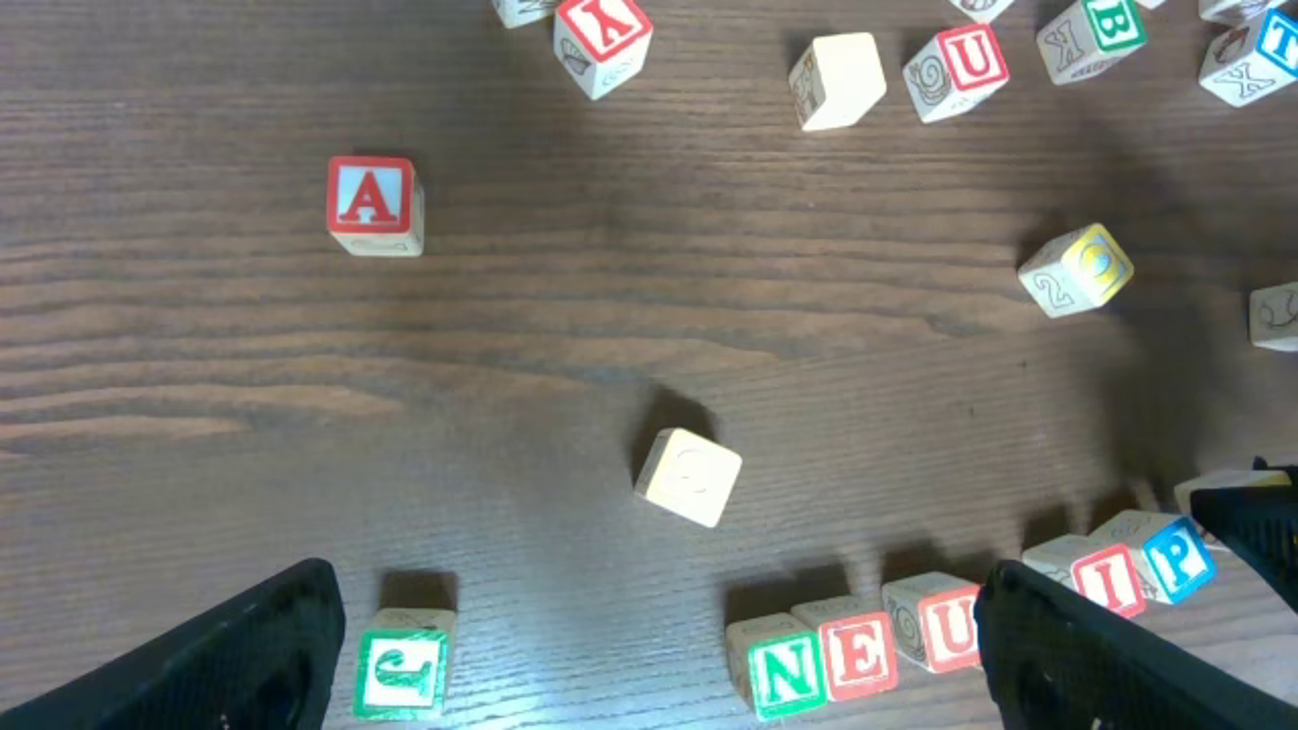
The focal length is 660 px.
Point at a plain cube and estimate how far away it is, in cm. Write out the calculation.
Pixel: (836, 78)
Edges: (794, 91), (881, 70)
Size in pixels = sqrt((881 - 794)^2 + (91 - 70)^2) = 89 px
Real size: about 3.9 cm
Depth = focal length * real size / size in pixels = 660 * 3.9 / 89 = 28.9 cm
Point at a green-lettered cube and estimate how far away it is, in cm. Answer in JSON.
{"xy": [773, 645], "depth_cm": 25.1}
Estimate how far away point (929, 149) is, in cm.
32.6
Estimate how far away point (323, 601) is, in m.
0.094
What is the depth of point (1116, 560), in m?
0.280
